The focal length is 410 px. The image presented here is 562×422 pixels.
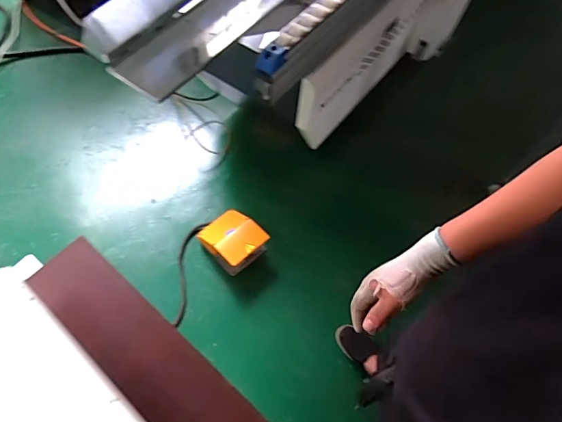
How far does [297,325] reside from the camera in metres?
1.53

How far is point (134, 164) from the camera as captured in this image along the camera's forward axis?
1.79m

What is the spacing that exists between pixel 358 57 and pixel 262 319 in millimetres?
996

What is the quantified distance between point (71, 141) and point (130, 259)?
679 mm

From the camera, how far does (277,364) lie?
1417 mm

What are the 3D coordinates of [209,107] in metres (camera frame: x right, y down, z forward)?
(-0.347, -0.485, 1.982)

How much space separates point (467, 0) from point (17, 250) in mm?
2091

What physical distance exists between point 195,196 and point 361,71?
0.79 m

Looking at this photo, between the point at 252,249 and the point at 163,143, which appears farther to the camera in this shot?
the point at 163,143

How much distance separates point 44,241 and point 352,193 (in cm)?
132.9

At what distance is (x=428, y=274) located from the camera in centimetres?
56.7

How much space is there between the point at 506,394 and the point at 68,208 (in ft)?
5.50

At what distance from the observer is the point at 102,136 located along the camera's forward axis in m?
1.88

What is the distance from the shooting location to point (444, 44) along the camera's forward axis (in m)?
1.94

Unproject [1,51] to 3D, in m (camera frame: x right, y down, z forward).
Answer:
(-1.501, -0.853, 2.140)

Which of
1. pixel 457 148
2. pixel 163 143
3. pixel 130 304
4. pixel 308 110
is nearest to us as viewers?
pixel 130 304

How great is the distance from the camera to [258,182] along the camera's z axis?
1792 mm

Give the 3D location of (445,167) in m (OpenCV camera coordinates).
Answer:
(0.756, -0.193, 2.057)

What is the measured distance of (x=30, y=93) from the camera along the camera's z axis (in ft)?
6.54

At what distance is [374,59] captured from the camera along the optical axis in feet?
5.37

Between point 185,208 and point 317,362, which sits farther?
point 185,208

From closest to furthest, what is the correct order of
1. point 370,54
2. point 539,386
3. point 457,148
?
point 539,386 → point 370,54 → point 457,148
